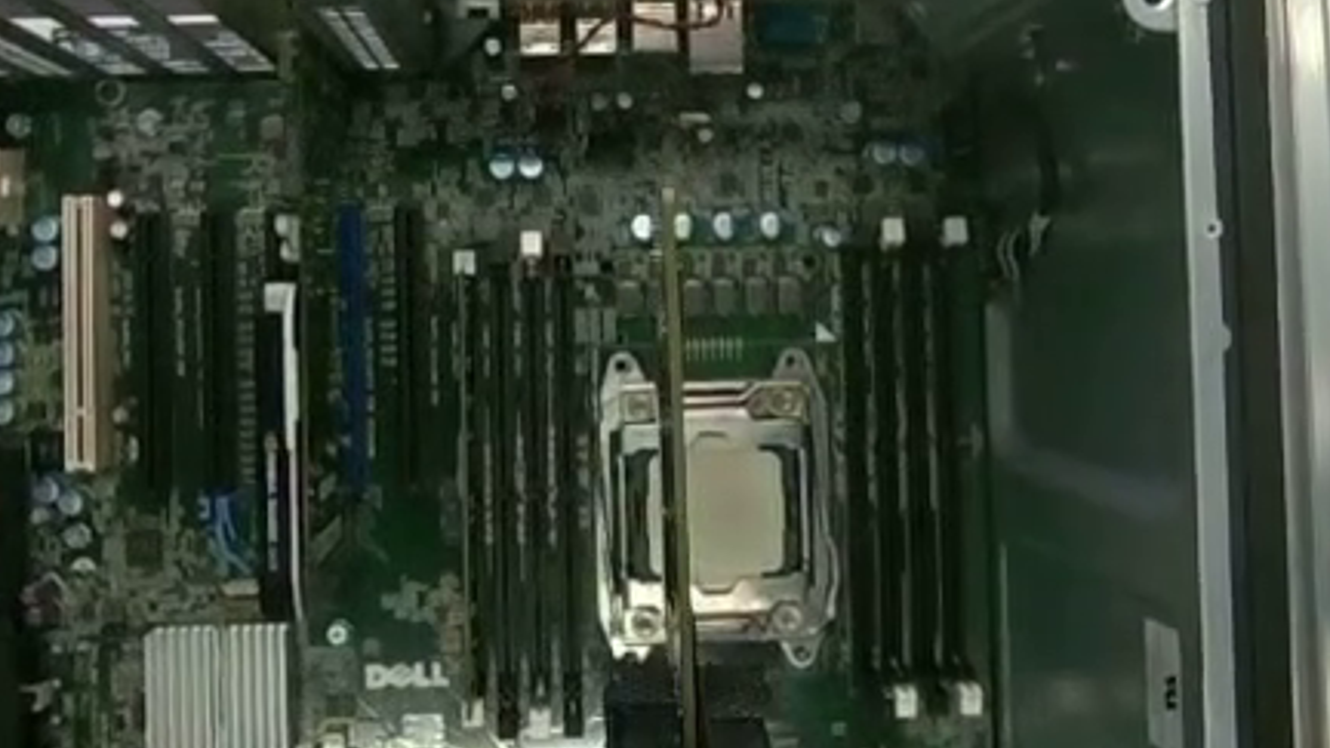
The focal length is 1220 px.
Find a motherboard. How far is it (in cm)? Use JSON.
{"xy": [327, 324], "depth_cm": 34.8}
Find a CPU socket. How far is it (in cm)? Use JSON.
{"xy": [752, 435], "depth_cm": 39.1}
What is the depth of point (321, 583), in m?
0.39
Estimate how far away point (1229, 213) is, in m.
0.25
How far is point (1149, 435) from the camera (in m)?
0.28
